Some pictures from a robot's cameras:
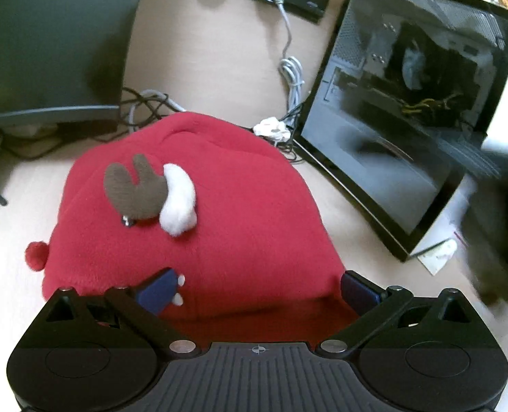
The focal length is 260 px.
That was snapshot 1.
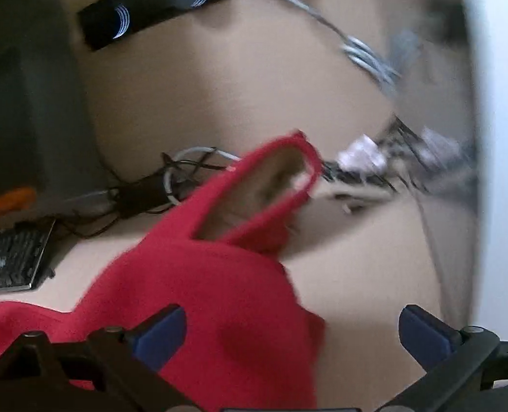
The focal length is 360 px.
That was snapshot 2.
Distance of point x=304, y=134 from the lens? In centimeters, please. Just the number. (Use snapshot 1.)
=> 54.3
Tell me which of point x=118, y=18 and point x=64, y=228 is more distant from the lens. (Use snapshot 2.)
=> point x=64, y=228
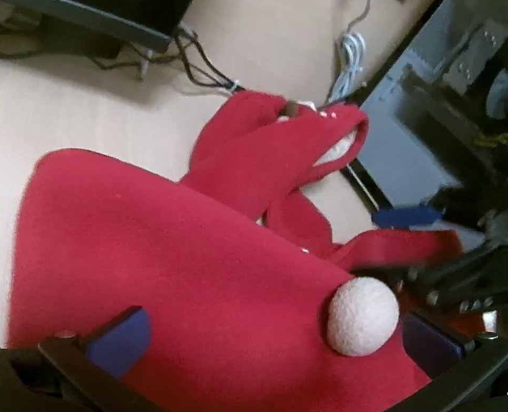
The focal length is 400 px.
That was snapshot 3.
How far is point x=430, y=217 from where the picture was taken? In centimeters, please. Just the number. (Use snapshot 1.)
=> 31.4
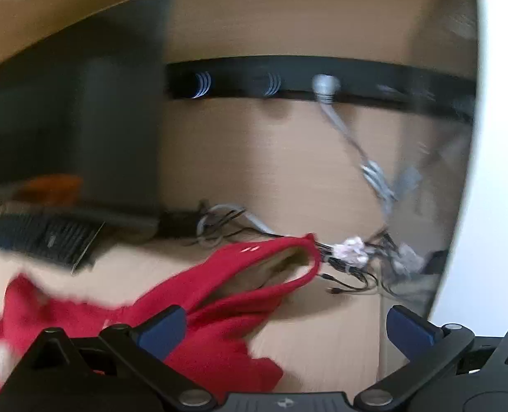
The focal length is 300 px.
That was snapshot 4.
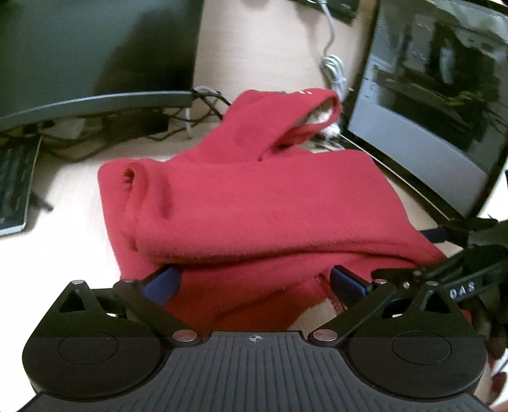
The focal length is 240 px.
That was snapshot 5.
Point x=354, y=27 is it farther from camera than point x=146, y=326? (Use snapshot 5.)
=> yes
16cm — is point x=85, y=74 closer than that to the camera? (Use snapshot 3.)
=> no
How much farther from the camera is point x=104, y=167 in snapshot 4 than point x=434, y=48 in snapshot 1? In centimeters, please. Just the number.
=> 25.7
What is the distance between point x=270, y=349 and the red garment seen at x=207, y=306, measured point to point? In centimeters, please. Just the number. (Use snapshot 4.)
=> 9.1
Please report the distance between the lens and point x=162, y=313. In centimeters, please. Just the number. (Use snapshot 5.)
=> 6.9
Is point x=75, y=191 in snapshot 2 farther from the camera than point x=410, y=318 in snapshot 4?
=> yes
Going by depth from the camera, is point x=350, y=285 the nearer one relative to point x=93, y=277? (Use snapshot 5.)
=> yes
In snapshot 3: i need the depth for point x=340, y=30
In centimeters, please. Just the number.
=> 57.9
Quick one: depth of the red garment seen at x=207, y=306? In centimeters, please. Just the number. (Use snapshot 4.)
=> 35.3
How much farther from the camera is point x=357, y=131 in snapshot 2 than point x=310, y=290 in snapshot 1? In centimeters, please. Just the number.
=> 37.6
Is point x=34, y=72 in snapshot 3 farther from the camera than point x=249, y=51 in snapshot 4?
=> no
